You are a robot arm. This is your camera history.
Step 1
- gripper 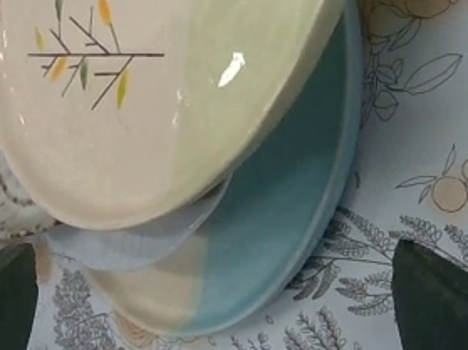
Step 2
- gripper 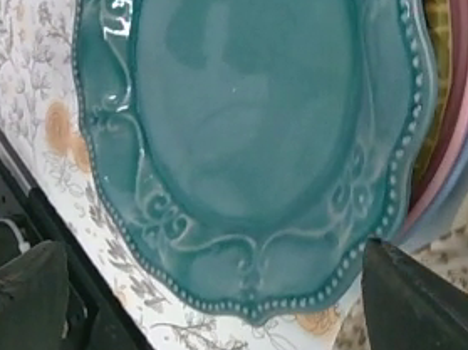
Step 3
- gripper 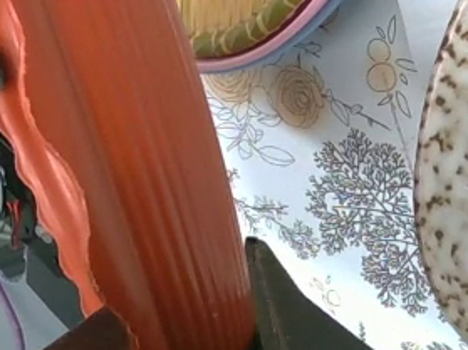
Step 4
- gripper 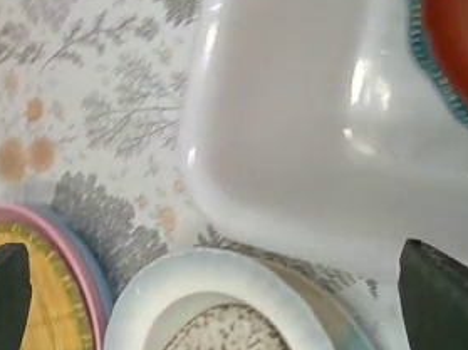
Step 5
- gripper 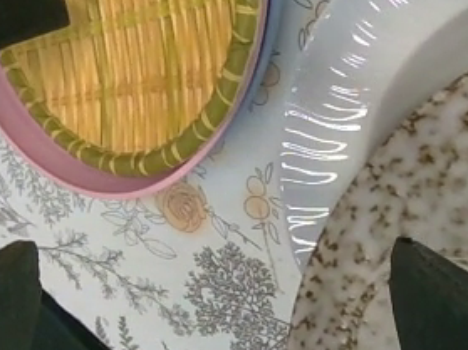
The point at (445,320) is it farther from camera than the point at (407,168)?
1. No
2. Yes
1. No
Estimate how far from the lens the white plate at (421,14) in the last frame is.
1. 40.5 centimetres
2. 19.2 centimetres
2. 19.2 centimetres
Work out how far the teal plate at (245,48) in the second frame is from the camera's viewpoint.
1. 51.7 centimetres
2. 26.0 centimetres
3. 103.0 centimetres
2. 26.0 centimetres
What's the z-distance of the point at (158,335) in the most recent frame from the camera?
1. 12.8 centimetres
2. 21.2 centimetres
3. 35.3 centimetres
3. 35.3 centimetres
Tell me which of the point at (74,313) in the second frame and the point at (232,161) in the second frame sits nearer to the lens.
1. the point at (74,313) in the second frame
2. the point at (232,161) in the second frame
2. the point at (232,161) in the second frame
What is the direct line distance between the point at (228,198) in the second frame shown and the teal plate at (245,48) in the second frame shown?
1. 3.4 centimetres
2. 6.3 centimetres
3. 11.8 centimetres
2. 6.3 centimetres
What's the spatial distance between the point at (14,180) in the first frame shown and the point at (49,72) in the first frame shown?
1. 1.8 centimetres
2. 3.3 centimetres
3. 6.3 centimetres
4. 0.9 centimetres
3. 6.3 centimetres
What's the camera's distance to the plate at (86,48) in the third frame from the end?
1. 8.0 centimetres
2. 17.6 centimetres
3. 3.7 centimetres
1. 8.0 centimetres
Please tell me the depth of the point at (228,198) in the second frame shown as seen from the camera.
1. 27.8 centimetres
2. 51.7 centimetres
1. 27.8 centimetres
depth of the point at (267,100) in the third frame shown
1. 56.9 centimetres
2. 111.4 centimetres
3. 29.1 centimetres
3. 29.1 centimetres
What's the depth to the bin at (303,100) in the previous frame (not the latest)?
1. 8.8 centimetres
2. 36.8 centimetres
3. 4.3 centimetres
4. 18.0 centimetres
2. 36.8 centimetres
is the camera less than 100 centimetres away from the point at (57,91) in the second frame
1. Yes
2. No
1. Yes
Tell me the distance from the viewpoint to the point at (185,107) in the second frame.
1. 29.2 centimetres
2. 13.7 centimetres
1. 29.2 centimetres
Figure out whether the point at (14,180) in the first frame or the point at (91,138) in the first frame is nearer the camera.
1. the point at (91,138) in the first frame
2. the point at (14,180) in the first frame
1. the point at (91,138) in the first frame
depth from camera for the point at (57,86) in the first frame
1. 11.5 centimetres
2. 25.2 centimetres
2. 25.2 centimetres
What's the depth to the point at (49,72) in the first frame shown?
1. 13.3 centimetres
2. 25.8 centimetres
2. 25.8 centimetres
